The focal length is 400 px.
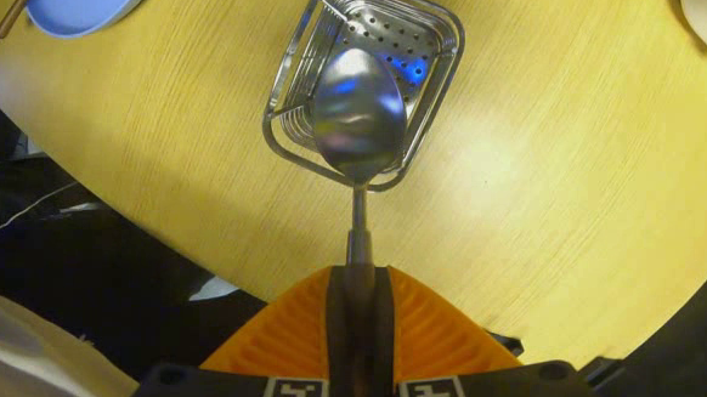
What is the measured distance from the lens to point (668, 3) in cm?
20.1

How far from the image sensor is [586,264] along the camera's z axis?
287 millimetres

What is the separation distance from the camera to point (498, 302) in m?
0.309

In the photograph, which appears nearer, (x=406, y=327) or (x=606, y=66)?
(x=406, y=327)

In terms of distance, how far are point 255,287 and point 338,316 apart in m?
0.244

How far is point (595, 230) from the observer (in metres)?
0.276

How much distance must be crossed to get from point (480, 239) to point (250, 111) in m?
0.203

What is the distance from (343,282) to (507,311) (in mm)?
236

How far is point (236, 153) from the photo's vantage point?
0.960 feet

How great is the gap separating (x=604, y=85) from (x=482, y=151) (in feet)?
0.356

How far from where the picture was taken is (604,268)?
28.7cm

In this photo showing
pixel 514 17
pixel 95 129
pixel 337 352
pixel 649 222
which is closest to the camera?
pixel 337 352

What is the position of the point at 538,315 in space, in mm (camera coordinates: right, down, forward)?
(157, 125, 310)

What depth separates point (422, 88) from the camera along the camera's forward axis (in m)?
0.234

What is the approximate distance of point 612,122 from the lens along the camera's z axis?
24.4 centimetres

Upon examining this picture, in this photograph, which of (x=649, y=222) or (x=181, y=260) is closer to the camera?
(x=649, y=222)

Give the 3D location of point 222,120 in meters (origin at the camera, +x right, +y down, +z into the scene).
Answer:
(-0.099, -0.064, 0.284)

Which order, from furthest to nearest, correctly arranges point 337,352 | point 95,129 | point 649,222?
point 95,129 > point 649,222 > point 337,352

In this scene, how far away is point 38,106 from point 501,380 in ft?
1.491

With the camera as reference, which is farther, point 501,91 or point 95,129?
point 95,129

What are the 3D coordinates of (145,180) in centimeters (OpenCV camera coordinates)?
(-18.1, -1.0, 31.6)

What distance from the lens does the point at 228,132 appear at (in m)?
0.287

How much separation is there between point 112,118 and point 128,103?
2.6cm
